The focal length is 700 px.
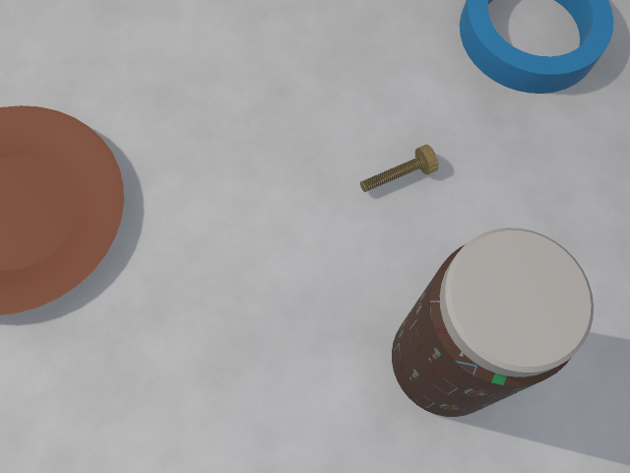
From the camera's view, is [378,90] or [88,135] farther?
[378,90]

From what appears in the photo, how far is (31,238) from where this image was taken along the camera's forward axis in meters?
0.44

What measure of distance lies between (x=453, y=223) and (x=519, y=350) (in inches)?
7.29

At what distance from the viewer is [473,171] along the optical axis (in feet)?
1.57

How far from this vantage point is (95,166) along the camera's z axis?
0.45 meters

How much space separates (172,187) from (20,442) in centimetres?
18.0

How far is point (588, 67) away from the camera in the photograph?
19.23 inches

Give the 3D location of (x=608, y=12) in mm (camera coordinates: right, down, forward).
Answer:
(211, -161, 501)

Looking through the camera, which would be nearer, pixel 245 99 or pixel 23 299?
pixel 23 299

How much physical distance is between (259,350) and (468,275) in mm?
172

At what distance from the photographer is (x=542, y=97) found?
1.645 feet

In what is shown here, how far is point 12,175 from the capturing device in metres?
0.46

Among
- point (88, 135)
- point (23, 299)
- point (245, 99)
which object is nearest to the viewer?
point (23, 299)

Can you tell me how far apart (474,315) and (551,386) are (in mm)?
168

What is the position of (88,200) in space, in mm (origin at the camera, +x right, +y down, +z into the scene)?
(-146, -23, 449)

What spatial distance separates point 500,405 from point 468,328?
156 mm

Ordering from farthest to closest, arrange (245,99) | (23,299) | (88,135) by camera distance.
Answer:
1. (245,99)
2. (88,135)
3. (23,299)

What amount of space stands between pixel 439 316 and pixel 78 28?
353 mm

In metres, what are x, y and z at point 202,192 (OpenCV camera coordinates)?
(-0.075, -0.029, 0.463)

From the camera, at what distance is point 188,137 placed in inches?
18.79

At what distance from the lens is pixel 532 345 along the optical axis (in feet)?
0.94

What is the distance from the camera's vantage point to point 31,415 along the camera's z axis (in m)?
0.41
